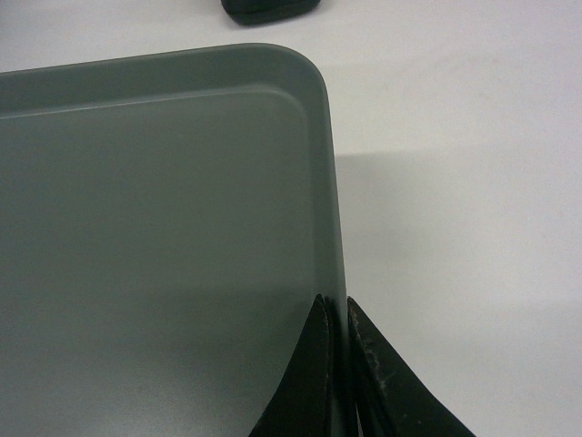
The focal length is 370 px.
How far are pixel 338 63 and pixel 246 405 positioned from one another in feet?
0.914

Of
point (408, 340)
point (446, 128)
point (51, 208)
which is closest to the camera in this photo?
point (51, 208)

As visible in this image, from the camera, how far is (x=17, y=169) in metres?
0.147

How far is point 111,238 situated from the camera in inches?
4.91

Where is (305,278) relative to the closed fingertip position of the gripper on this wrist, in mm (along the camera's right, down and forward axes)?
(-7, -7, 12)

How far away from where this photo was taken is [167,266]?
118mm

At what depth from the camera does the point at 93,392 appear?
0.329 feet

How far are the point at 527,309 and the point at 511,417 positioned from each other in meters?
0.053

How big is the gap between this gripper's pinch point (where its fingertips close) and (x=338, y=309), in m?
0.009

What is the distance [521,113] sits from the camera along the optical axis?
0.828 feet

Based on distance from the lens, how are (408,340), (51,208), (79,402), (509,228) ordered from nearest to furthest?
(79,402) → (51,208) → (408,340) → (509,228)

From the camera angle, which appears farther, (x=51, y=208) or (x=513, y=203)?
(x=513, y=203)

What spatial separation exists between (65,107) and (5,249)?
0.071 m

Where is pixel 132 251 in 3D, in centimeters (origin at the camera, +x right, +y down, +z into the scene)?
(-5.5, 0.9, 12.2)

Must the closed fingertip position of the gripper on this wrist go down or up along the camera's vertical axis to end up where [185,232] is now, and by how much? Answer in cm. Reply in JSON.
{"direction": "up", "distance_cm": 2.0}

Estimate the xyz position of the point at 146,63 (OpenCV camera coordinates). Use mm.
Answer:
(-63, -68, 152)

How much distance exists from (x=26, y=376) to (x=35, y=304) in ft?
0.071

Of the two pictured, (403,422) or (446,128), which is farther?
(446,128)

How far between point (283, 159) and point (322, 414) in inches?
3.74

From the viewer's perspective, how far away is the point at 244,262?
0.117 metres

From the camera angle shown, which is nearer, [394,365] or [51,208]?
[394,365]

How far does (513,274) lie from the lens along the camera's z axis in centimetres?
19.2

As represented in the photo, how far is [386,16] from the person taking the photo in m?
0.330

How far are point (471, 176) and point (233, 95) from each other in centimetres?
15.7

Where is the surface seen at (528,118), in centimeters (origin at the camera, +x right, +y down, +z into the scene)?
(15.9, -7.4, 24.9)

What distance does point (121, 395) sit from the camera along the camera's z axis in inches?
3.91

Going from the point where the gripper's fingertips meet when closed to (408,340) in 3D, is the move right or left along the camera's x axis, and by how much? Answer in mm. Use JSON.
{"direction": "right", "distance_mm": 45}
